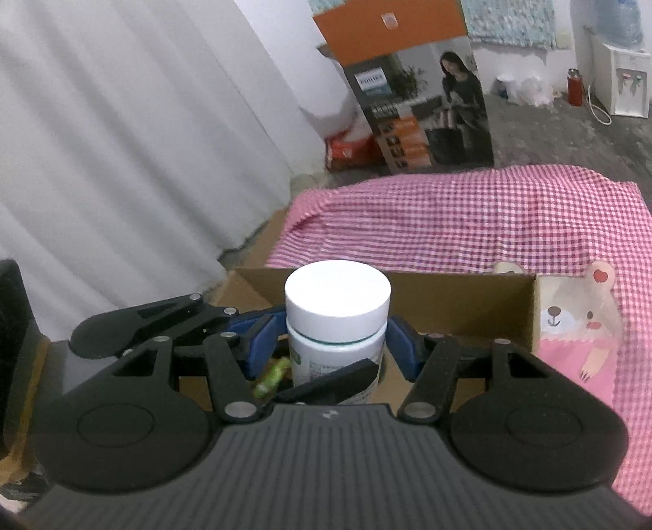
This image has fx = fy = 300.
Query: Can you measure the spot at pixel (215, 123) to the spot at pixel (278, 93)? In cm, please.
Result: Straight line: 32.3 cm.
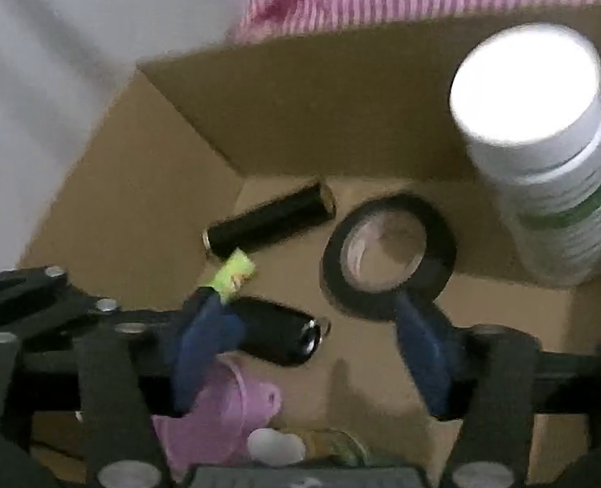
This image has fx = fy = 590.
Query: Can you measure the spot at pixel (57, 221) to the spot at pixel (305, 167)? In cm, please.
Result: Straight line: 15.1 cm.
